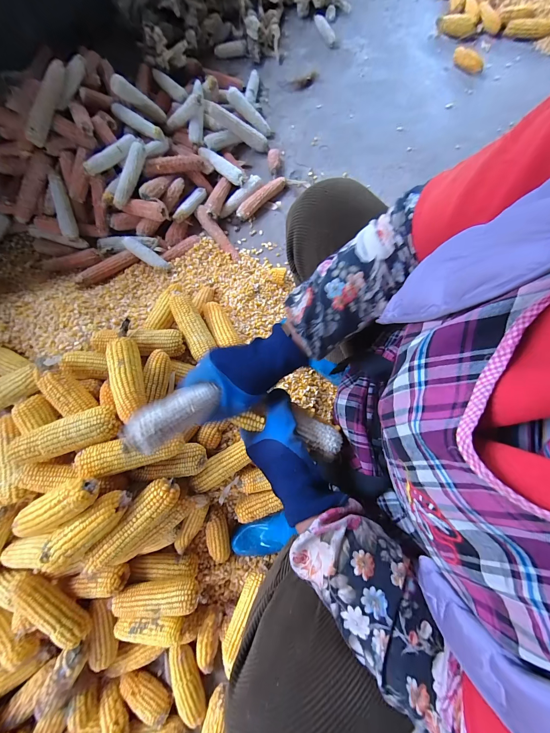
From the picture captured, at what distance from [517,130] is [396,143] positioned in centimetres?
104.6

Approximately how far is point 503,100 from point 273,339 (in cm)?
152.5

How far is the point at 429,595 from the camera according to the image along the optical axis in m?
0.23

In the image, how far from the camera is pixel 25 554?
20.83 inches

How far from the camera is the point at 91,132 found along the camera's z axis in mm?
746

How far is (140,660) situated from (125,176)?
117.4 cm

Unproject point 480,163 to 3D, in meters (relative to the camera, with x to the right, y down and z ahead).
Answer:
(0.161, -0.159, 0.220)

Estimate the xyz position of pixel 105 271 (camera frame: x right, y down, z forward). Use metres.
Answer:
(-0.477, -0.269, 0.792)

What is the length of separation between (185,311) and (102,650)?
0.74m

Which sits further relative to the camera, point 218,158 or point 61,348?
point 218,158

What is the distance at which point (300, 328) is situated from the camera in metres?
0.33

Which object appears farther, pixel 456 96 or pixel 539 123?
pixel 456 96

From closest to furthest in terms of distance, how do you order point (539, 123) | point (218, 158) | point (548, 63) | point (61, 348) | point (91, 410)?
point (539, 123) < point (91, 410) < point (61, 348) < point (218, 158) < point (548, 63)

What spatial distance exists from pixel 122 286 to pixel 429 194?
793 mm

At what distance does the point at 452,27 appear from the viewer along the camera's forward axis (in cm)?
114.3

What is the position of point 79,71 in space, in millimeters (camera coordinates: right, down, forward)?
(-536, -808, 770)

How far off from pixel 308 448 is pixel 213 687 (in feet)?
2.31

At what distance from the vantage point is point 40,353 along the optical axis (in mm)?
663

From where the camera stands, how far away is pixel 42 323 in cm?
69.1

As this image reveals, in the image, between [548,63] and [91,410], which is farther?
[548,63]

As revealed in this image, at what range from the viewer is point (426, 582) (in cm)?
23.9

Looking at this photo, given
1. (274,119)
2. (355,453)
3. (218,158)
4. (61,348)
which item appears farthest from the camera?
(274,119)

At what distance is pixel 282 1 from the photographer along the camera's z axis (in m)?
1.14
